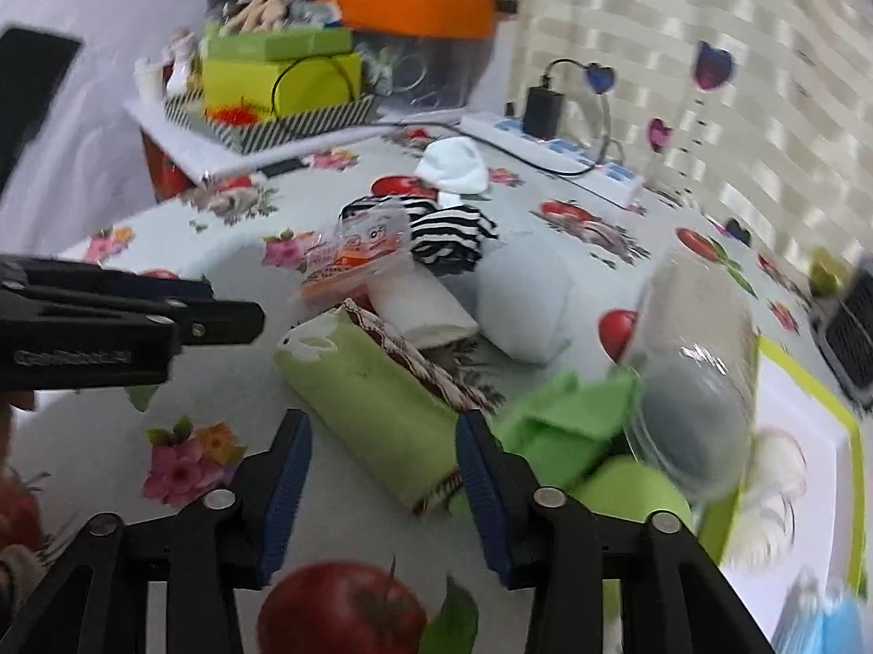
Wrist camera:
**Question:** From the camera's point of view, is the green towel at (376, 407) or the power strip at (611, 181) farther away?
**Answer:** the power strip

